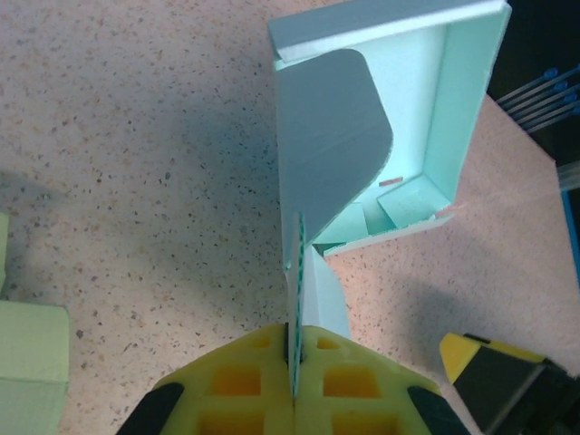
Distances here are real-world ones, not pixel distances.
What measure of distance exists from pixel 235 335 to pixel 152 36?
219 mm

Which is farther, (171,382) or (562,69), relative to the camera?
(562,69)

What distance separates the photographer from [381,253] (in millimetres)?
334

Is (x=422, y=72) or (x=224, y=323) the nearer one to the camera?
(x=422, y=72)

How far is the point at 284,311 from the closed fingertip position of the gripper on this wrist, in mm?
166

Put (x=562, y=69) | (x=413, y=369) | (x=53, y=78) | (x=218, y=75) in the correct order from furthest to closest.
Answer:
(x=562, y=69)
(x=413, y=369)
(x=218, y=75)
(x=53, y=78)

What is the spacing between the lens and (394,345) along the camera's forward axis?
1.020 feet

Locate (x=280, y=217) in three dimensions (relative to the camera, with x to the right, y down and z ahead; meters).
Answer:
(-0.007, 0.001, 0.276)

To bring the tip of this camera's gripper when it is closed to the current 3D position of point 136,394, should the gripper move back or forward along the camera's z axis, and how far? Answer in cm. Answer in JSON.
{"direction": "forward", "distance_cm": 9.5}

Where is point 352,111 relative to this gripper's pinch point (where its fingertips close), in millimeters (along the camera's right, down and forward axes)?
(21, -71, 30)

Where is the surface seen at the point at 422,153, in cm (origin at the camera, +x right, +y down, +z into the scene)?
(9.8, -4.7, 26.0)

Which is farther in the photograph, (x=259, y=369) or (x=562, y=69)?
(x=562, y=69)

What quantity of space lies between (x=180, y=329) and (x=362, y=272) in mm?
167

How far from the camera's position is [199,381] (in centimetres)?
6.4

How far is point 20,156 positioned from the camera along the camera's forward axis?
0.613 ft

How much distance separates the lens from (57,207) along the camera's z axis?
19.0cm

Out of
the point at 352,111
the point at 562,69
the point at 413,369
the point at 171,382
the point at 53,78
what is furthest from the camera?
the point at 562,69

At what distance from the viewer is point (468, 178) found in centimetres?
48.2

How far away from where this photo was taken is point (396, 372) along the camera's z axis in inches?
2.61

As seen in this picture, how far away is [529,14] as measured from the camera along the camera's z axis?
0.490m

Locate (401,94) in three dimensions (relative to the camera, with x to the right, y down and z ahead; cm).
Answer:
(6.8, -7.5, 21.4)

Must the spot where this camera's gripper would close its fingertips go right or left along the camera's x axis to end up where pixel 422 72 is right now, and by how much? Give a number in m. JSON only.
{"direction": "right", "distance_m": 0.076}

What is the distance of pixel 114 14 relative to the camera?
24.2 centimetres

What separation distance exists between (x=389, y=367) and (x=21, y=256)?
18.8 cm

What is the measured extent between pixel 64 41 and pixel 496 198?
542 mm

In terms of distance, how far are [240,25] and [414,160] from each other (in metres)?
0.191

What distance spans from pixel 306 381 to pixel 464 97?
0.639 feet
